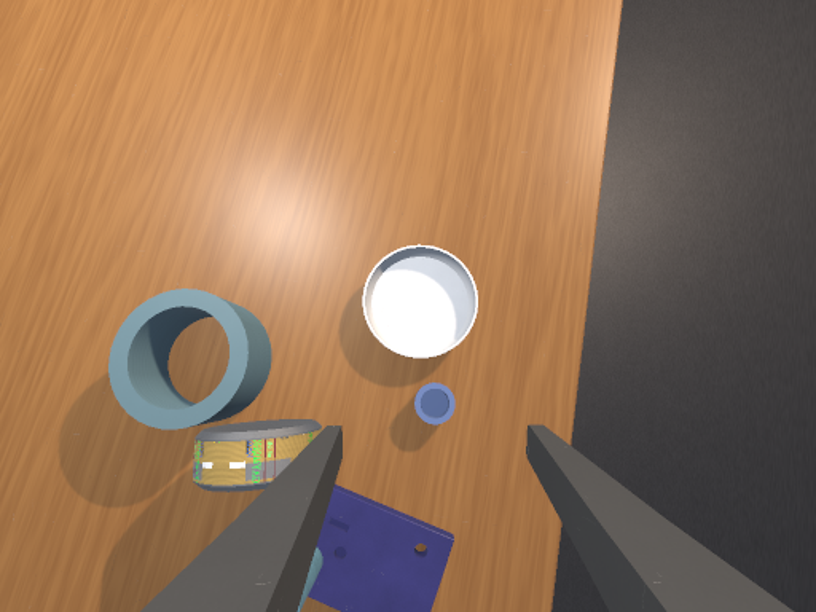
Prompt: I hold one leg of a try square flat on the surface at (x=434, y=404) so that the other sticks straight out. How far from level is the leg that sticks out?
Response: approximately 89°

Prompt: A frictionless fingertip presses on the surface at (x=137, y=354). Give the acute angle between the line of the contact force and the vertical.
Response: approximately 90°

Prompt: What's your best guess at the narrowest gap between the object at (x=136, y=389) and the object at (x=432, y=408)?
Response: approximately 12.6 cm

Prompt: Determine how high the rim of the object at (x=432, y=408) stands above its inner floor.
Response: approximately 1.3 cm

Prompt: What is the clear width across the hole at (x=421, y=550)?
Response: approximately 1.0 cm

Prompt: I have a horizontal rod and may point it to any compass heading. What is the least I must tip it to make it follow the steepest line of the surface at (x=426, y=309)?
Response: approximately 0°

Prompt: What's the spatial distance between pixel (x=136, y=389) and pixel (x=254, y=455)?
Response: approximately 11.8 cm

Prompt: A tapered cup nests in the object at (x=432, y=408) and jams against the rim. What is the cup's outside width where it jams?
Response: approximately 2.3 cm

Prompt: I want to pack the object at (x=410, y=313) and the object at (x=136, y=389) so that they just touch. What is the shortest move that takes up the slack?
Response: approximately 8.6 cm

